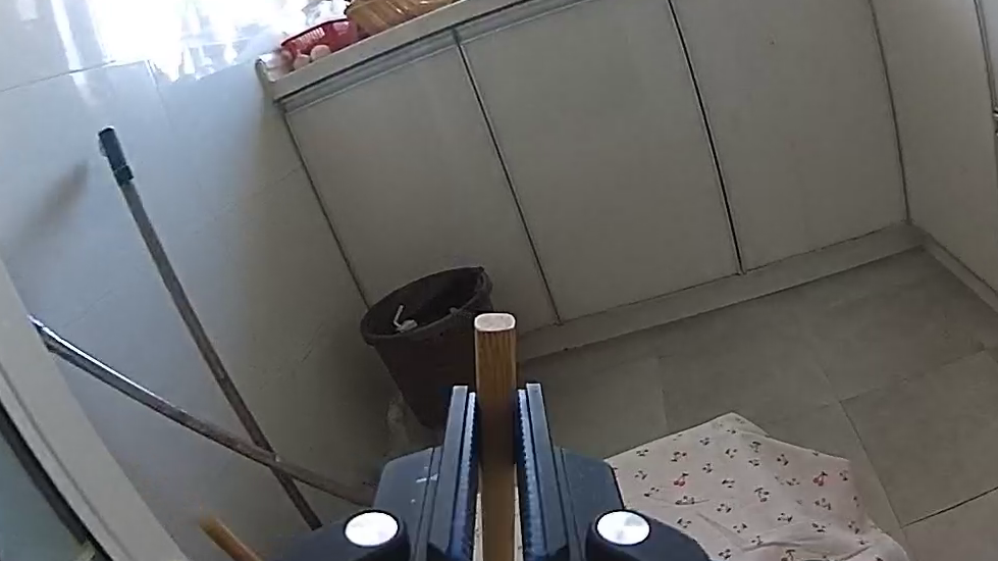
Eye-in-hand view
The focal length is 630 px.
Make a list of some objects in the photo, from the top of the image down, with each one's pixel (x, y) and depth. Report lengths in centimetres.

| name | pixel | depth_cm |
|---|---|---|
| red plastic basket | [337, 35] | 127.2 |
| black trash can | [421, 330] | 104.7 |

